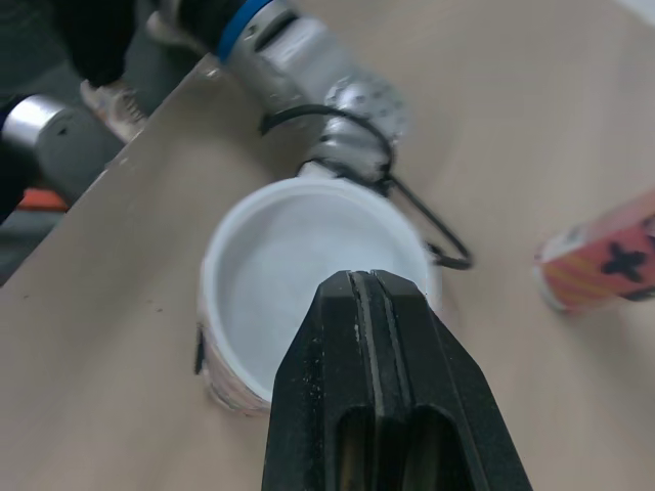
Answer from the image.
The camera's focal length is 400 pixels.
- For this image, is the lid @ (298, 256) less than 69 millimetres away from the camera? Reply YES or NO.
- NO.
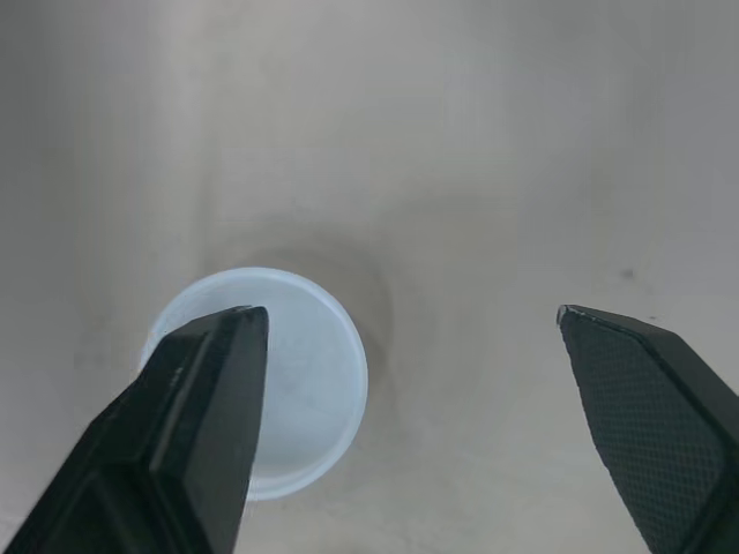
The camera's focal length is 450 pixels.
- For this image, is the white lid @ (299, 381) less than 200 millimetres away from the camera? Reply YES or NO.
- YES.
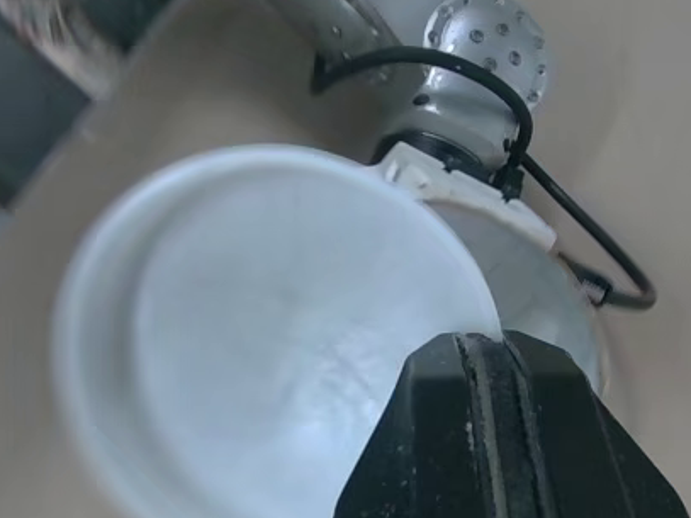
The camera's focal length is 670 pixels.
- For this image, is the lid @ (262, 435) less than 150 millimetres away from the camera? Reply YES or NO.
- YES.
